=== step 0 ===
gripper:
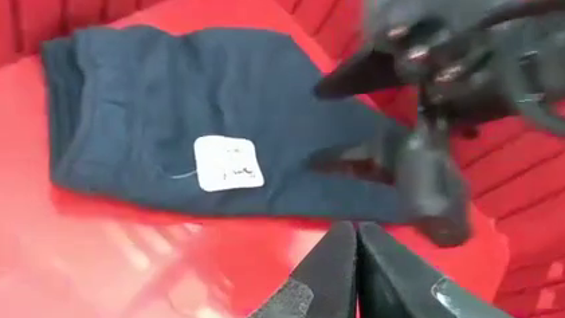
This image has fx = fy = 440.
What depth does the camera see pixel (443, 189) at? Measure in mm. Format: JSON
{"result_mm": 194}
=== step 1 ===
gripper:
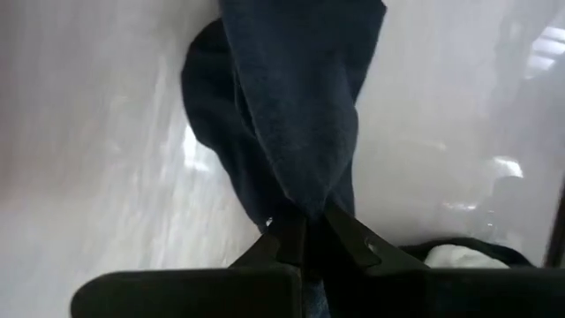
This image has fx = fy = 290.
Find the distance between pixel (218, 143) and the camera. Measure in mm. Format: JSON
{"result_mm": 246}
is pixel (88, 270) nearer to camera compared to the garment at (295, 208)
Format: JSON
{"result": false}
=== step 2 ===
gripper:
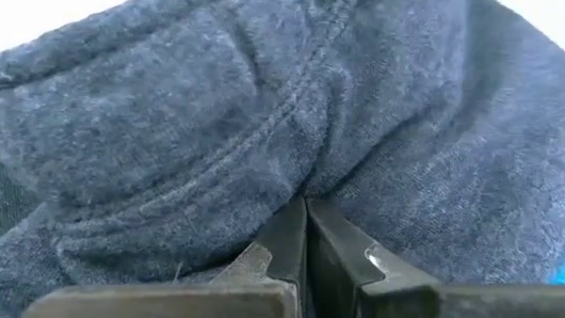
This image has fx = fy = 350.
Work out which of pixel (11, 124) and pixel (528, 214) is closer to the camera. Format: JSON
{"result": "pixel (11, 124)"}
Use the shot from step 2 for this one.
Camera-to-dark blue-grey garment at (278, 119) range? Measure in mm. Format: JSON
{"result_mm": 104}
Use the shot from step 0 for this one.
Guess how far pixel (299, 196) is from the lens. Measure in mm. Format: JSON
{"result_mm": 319}
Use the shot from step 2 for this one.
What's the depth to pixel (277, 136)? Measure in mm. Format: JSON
{"result_mm": 104}
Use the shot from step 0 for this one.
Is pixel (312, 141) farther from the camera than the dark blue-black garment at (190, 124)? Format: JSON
{"result": true}
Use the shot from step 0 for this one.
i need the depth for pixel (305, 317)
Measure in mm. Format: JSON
{"result_mm": 61}
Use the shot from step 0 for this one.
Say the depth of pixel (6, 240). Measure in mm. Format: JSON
{"result_mm": 229}
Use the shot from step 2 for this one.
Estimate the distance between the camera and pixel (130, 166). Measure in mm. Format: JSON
{"result_mm": 99}
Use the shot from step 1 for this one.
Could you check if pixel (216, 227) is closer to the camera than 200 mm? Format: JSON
{"result": false}
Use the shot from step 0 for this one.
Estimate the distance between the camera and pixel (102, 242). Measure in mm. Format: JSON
{"result_mm": 252}
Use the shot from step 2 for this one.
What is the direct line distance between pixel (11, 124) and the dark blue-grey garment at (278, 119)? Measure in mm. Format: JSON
{"result_mm": 77}
